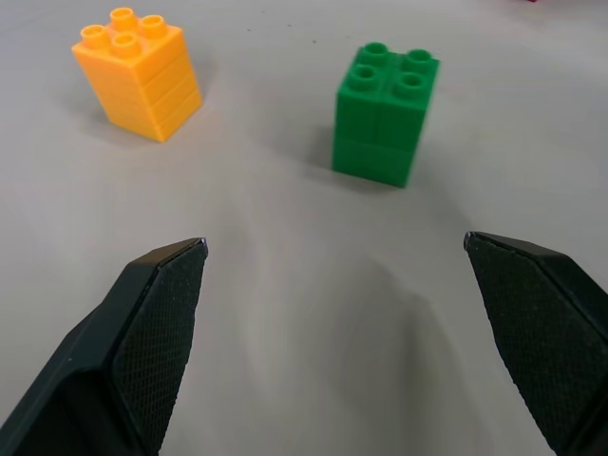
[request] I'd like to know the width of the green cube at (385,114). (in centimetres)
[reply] I'd estimate 3.2 centimetres.
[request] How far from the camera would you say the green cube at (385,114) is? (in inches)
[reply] The depth is 5.2 inches.
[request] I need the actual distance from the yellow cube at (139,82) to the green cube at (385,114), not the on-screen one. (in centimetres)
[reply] roughly 10.0 centimetres
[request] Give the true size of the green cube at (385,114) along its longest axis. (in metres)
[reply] 0.049 metres, roughly.
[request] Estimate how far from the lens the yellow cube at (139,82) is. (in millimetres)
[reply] 151 millimetres.
